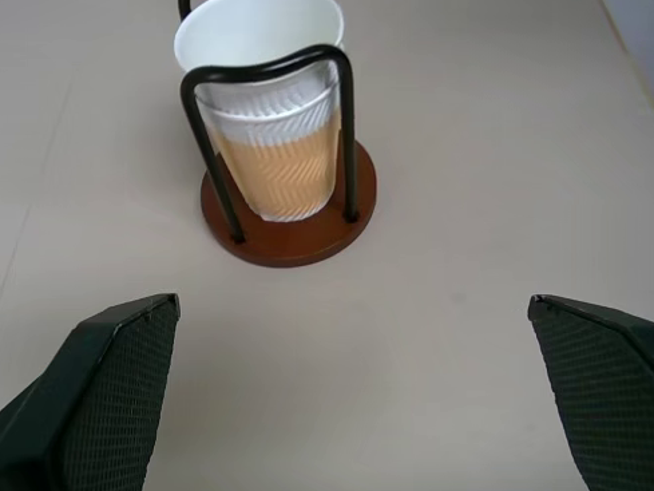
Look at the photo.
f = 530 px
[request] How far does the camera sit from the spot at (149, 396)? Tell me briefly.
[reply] Its depth is about 8.5 centimetres.
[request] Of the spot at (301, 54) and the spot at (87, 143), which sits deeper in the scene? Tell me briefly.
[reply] The spot at (87, 143) is deeper.
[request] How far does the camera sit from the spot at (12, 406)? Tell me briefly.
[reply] It's roughly 6.2 centimetres from the lens.
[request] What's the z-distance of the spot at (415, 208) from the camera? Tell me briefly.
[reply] The spot at (415, 208) sits about 30.7 centimetres away.
